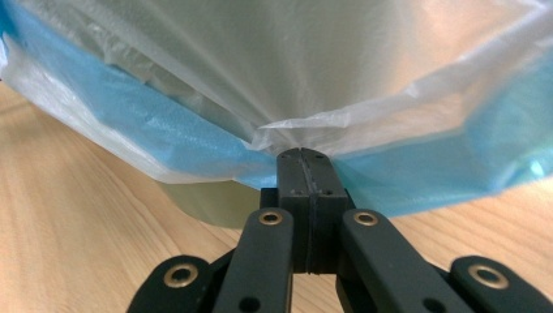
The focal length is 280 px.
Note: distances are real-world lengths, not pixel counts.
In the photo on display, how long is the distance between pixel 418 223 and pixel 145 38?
16.1 cm

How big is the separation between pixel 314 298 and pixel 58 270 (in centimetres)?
14.8

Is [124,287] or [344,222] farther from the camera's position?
[124,287]

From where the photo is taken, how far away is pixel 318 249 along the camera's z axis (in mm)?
80

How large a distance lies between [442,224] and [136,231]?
0.590 ft

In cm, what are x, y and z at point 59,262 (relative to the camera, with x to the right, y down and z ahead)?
(-12.9, 6.3, 16.7)

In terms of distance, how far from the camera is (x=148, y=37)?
10.6cm

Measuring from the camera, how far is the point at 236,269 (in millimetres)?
54

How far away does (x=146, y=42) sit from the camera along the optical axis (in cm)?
10.7

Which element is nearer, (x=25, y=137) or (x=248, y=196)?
(x=248, y=196)

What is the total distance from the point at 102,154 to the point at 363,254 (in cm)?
24.3

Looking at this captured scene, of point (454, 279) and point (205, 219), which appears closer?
point (454, 279)

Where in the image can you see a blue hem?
(162, 138)

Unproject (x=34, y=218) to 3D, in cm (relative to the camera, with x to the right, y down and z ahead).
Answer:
(-16.7, 4.3, 19.5)

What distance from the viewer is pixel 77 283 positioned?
15.6 cm

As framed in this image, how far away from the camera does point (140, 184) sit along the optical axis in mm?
205

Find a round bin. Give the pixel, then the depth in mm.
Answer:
[210,204], 174 mm

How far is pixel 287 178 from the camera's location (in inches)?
3.52

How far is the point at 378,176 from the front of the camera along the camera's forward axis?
0.11m
